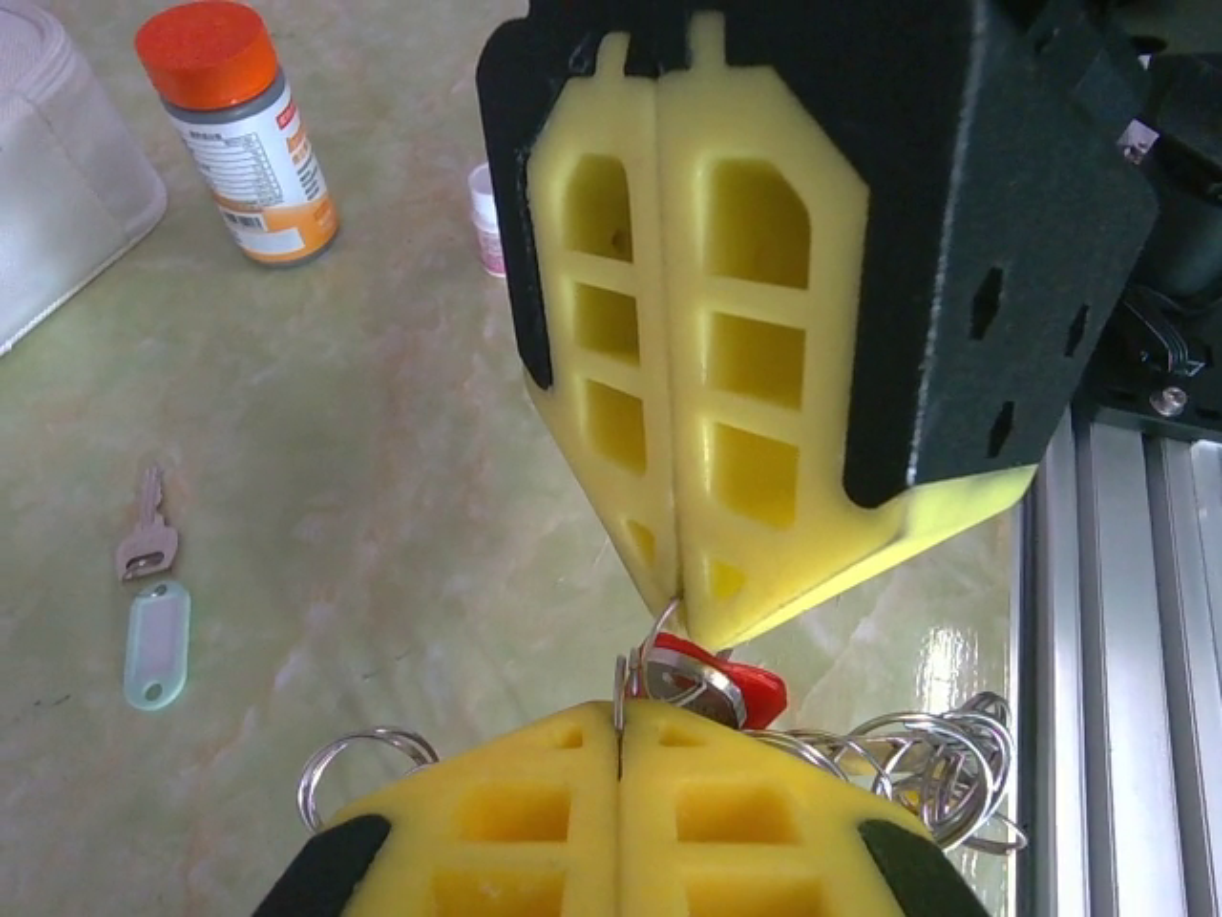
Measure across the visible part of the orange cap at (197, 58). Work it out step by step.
True size ≈ 4.9 cm
Opposite edges: (150, 74), (268, 35)
Size in pixels = sqrt((268 - 150)^2 + (74 - 35)^2) = 124 px
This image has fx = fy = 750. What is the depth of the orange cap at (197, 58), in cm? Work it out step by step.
Depth = focal length * true size / size in pixels = 750 * 4.9 / 124 = 29.6 cm
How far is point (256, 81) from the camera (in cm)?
31.3
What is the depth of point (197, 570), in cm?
29.7
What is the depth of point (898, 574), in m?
0.297
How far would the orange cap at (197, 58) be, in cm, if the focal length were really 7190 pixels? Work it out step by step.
Depth = focal length * true size / size in pixels = 7190 * 4.9 / 124 = 284.1 cm
